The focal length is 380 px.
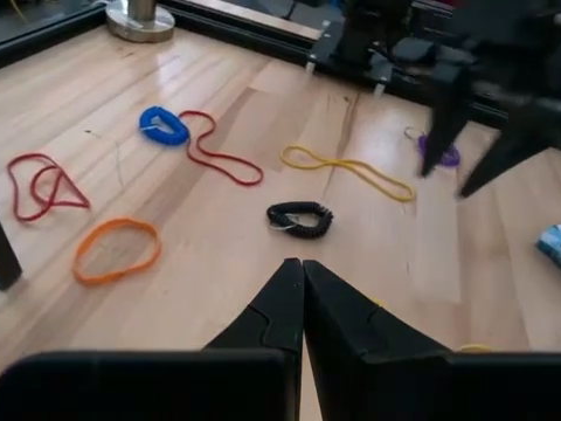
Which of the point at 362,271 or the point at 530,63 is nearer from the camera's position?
the point at 530,63

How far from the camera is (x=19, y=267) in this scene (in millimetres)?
236

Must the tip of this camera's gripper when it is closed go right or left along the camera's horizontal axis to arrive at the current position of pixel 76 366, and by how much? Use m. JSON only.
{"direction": "left", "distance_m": 0.026}

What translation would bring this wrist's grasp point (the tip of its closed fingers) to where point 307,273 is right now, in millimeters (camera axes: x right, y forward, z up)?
(0, -16, 5)

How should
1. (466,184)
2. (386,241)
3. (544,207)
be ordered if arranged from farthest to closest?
(544,207)
(386,241)
(466,184)

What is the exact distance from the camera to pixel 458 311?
29.9cm

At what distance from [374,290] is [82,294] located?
211 millimetres

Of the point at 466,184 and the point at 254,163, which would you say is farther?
the point at 254,163

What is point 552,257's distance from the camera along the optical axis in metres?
0.36

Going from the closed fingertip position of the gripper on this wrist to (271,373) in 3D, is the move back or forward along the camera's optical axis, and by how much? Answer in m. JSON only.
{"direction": "back", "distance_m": 0.075}

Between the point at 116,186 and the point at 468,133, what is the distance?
1.496ft

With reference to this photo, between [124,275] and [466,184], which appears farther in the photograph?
[466,184]

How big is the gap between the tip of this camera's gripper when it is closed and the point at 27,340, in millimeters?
197

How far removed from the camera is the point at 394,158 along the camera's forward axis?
1.444 feet

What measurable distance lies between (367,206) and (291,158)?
94mm

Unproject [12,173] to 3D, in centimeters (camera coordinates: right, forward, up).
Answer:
(-22.4, 30.6, 3.1)

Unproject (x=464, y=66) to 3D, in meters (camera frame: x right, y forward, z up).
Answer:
(0.137, 0.286, 0.108)

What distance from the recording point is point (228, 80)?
0.50 meters

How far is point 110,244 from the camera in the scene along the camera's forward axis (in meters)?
0.28

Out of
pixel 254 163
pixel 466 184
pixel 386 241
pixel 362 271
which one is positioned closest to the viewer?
pixel 466 184

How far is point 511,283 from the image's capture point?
1.093ft

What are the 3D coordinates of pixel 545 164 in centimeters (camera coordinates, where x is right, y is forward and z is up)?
(34.9, 50.7, 6.1)

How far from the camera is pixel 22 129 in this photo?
13.77 inches

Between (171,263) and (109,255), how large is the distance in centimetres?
4.5

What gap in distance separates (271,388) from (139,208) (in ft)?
0.97

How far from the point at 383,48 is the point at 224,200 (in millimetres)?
369

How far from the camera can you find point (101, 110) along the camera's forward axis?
1.297ft
